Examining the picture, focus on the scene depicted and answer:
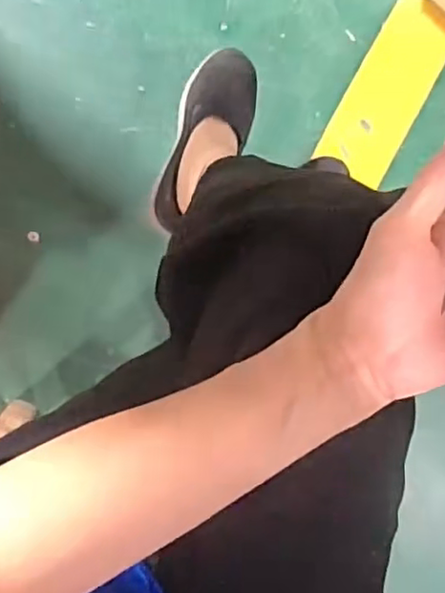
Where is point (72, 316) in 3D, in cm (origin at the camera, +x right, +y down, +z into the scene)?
(-20.5, 2.7, 88.4)

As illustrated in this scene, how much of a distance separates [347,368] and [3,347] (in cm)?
67.3

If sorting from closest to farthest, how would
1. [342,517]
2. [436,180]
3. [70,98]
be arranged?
1. [436,180]
2. [342,517]
3. [70,98]

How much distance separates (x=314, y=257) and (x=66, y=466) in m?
0.15

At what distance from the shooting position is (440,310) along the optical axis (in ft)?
0.95

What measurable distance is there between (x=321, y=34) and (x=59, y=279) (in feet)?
1.64

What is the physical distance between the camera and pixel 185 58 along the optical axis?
893 millimetres

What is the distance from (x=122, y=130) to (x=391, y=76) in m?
0.39

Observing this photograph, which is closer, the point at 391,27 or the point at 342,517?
the point at 342,517

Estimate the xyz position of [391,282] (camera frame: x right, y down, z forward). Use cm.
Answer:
(7.4, -0.6, 28.2)

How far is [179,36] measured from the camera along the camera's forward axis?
35.19 inches

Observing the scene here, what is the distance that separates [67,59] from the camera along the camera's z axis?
0.87 metres

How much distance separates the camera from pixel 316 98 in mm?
900

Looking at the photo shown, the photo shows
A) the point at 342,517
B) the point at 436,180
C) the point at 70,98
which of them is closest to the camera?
the point at 436,180

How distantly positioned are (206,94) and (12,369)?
437 millimetres

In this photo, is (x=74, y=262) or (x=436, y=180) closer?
(x=436, y=180)

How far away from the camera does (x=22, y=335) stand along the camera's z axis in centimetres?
86.7

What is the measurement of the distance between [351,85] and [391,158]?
11.7 centimetres

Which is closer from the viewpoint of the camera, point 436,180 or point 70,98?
point 436,180

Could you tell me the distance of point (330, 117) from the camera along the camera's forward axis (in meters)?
0.90

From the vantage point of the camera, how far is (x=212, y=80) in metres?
0.73

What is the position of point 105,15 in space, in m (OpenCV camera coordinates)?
(-0.159, -0.383, 0.880)

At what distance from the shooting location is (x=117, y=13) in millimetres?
883
